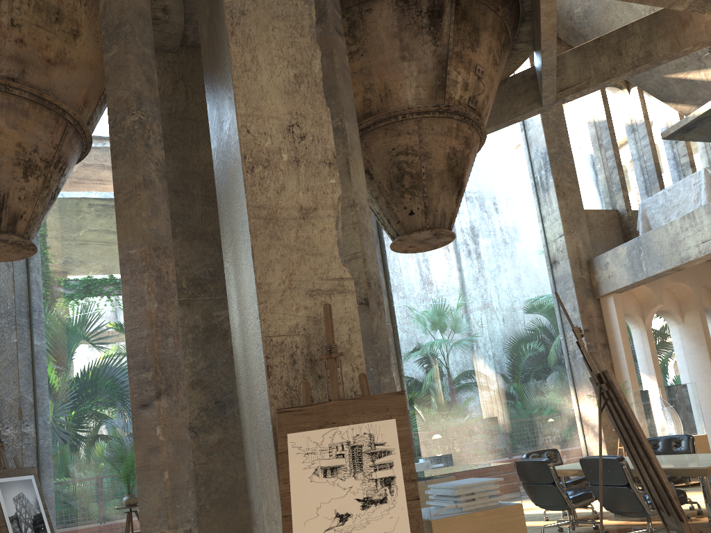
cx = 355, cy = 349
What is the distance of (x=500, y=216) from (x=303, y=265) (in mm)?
53963

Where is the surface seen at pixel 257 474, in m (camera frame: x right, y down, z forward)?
(-0.65, 0.83, 4.05)

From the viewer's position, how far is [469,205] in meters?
53.9

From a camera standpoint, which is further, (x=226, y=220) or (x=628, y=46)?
(x=628, y=46)

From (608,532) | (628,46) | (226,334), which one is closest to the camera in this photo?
(608,532)

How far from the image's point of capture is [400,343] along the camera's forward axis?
50.5m

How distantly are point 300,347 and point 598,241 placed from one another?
9495 mm

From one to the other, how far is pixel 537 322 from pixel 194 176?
4940 centimetres

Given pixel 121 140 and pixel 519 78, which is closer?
pixel 121 140

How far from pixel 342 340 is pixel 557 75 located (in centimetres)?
691

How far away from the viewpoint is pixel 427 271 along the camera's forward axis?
52.3 m

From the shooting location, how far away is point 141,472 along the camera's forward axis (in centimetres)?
469

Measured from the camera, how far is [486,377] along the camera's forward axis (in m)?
51.1

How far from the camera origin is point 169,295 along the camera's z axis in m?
5.00

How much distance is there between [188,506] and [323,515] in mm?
2099

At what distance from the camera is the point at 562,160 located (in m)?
11.5

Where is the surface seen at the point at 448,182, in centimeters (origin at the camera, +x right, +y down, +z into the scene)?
(110, -197, 722)

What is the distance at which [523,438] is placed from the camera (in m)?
46.3

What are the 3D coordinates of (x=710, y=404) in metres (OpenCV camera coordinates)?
(6.61, 1.03, 11.36)

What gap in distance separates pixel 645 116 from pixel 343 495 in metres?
12.2

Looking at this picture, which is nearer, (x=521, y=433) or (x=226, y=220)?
(x=226, y=220)

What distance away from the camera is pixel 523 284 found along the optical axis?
54.7 metres

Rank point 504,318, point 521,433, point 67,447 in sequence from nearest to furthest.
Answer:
point 67,447 < point 521,433 < point 504,318
